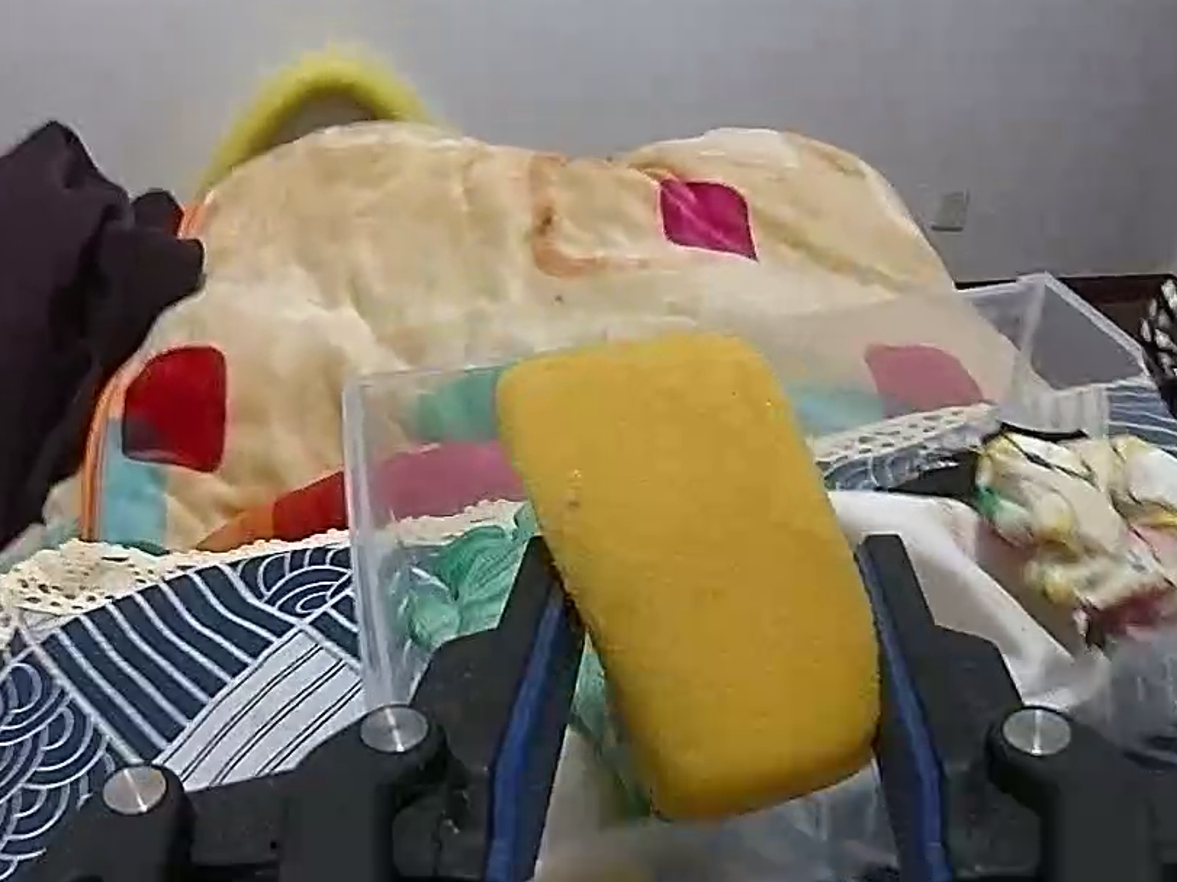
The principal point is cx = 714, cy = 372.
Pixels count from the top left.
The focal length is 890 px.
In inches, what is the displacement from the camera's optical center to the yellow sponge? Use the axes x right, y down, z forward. [-0.1, 0.9, 4.1]
